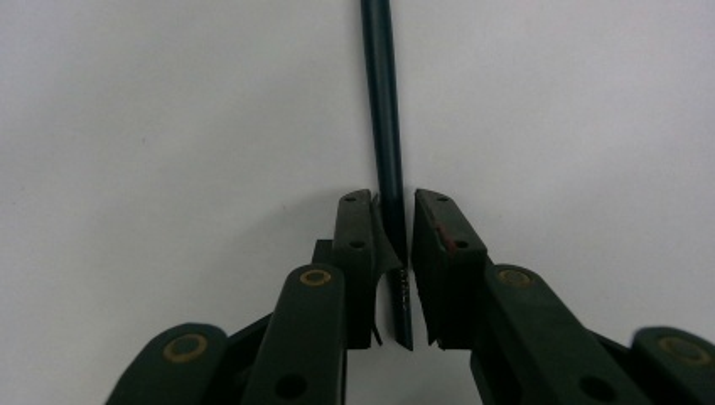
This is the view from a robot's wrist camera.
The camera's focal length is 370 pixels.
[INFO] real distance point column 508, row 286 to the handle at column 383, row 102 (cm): 5.7
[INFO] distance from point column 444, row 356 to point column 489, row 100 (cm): 7.9
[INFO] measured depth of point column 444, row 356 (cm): 11.4
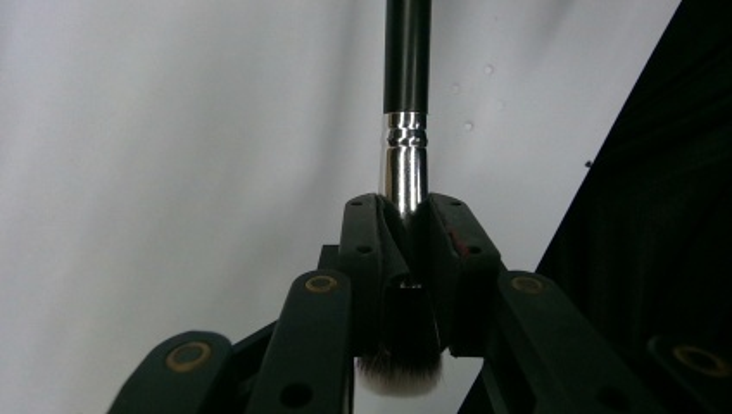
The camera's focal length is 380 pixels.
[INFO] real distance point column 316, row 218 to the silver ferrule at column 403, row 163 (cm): 7.2
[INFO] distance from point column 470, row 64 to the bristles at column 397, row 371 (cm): 11.4
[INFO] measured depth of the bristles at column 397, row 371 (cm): 8.5
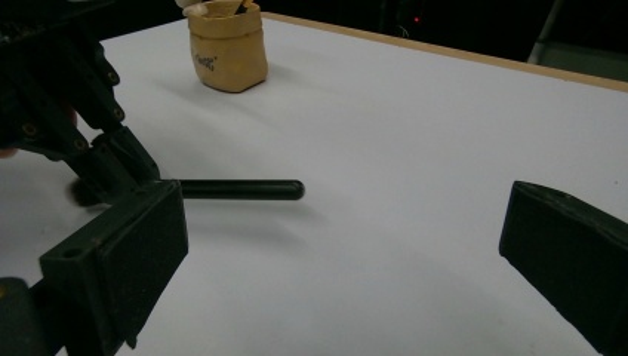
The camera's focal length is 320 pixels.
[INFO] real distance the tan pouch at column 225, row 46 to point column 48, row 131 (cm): 19.9
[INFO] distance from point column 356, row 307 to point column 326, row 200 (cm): 7.6
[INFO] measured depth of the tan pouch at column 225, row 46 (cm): 31.7
